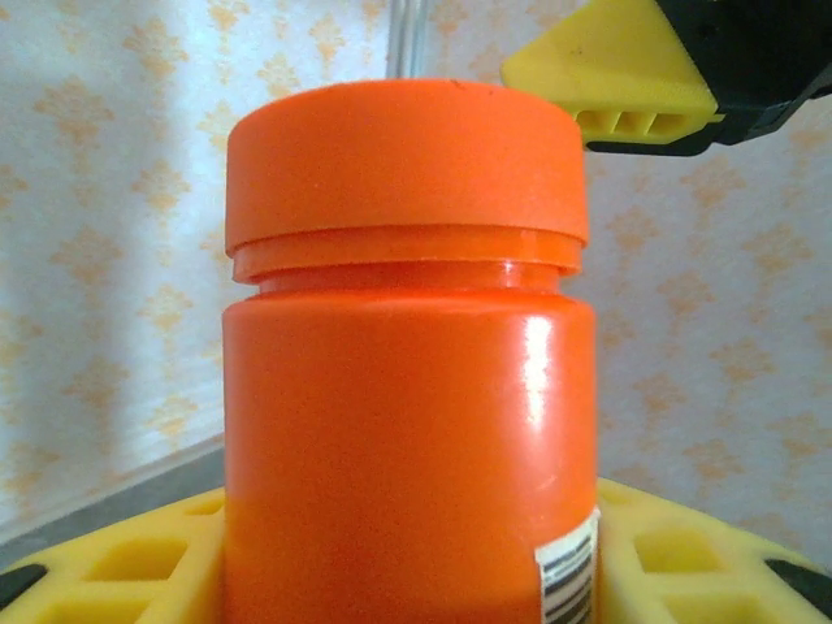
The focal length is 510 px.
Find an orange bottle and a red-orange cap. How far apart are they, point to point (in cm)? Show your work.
Orange bottle: at (411, 367), depth ≈ 5.2 cm
Red-orange cap: at (336, 163), depth ≈ 5.5 cm
Offset across the image ≈ 2.3 cm
Depth offset = 5.5 - 5.2 = 0.3 cm
Straight-line distance = √(offset across the image² + depth offset²) = √(2.3² + 0.3²) = 2.3 cm
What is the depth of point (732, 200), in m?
0.53
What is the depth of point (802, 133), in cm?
49.2
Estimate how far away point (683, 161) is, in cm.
55.4
